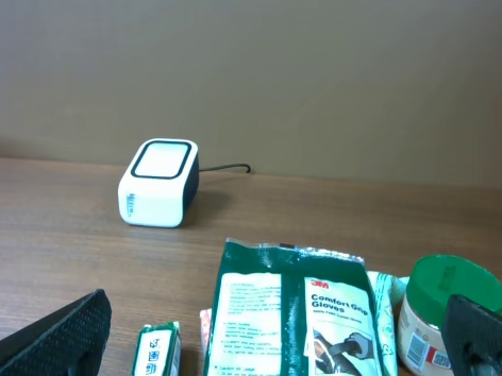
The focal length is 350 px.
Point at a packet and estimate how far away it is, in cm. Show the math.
Pixel: (295, 313)
Opposite edges: (213, 308), (377, 308)
Size in the image = 377 - 213 = 164 px
True size ~ 13.7 cm
Distance from the camera = focal length * true size / size in the image = 350 * 13.7 / 164 = 29.2 cm
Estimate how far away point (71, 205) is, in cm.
51.8
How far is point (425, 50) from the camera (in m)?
0.526
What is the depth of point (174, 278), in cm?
37.7
